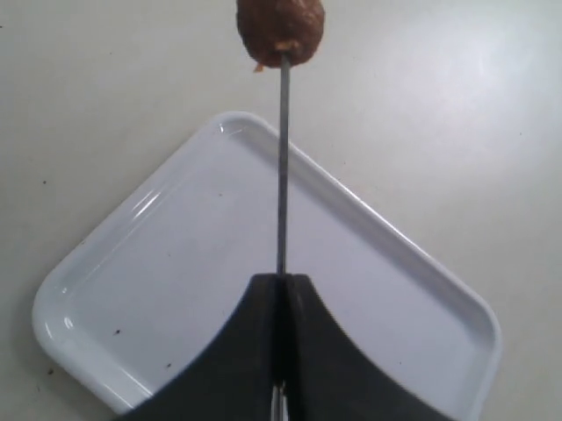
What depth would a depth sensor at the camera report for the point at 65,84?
29.1 centimetres
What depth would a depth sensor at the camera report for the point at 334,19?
38.5 centimetres
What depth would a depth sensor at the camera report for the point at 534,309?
34.1 centimetres
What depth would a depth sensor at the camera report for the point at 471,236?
34.7 centimetres
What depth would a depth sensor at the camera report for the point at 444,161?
36.7 centimetres
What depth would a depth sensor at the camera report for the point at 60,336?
23.3 centimetres
